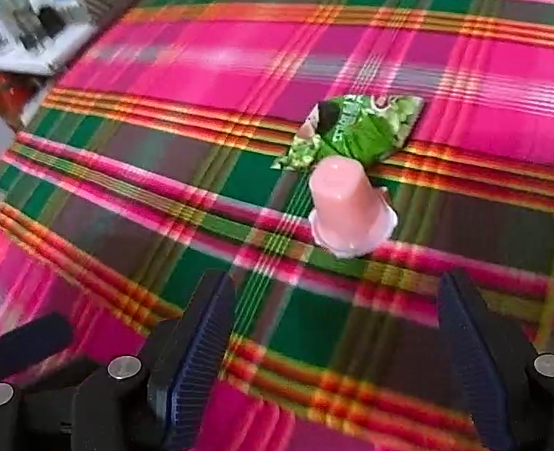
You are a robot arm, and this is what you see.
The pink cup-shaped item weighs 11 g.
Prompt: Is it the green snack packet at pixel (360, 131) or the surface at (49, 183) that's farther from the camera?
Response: surface at (49, 183)

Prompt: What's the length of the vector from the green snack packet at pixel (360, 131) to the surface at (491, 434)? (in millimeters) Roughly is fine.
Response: 190

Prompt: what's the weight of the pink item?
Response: The pink item weighs 11 g.

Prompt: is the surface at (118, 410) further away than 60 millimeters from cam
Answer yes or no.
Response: Yes.

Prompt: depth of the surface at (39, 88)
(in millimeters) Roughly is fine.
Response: 1014

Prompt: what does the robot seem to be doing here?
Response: Reaching to grasp a tabletop item

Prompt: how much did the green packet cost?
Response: I can't tell the packet's price from the photo.

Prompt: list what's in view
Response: A pink cup-shaped item, a green packet, a plaid tablecloth and two dark gripper fingers.

